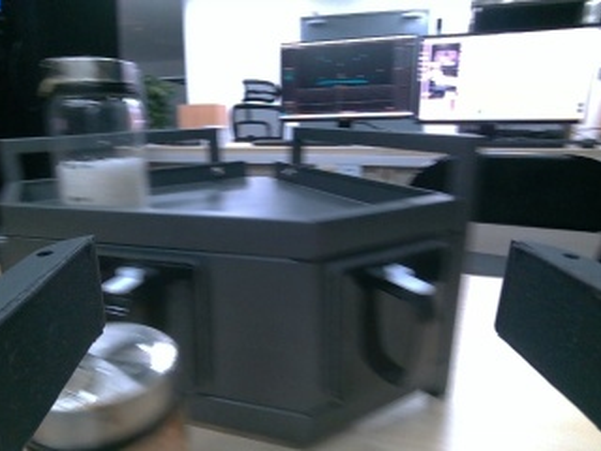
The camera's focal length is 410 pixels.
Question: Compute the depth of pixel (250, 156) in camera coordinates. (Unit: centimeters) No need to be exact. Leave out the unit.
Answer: 169

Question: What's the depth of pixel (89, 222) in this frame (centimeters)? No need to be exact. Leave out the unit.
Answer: 22

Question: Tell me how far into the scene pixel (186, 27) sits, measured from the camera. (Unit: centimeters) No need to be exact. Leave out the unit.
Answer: 418

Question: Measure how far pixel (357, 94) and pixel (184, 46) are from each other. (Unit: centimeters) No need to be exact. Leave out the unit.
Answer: 306

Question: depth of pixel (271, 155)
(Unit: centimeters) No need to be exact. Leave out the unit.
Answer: 167

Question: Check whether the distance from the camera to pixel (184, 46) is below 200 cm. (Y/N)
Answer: N

